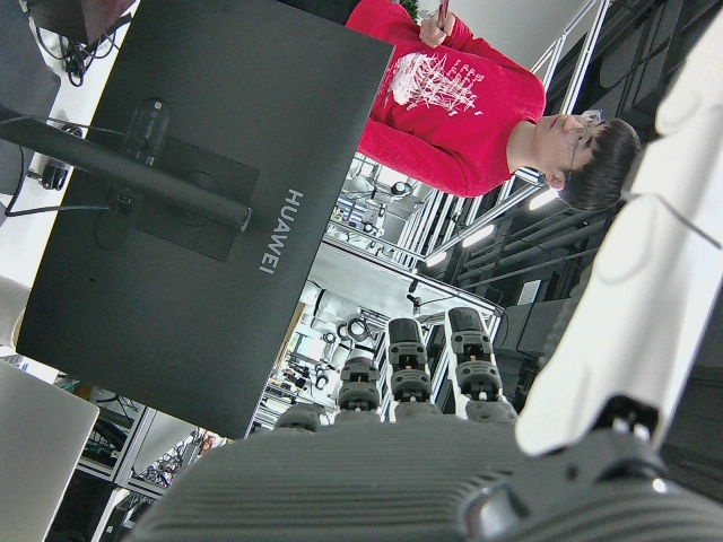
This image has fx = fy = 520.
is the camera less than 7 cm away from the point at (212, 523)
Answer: No
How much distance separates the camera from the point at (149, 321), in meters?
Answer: 0.64 m
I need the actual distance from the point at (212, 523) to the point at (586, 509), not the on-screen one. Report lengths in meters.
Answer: 0.06 m
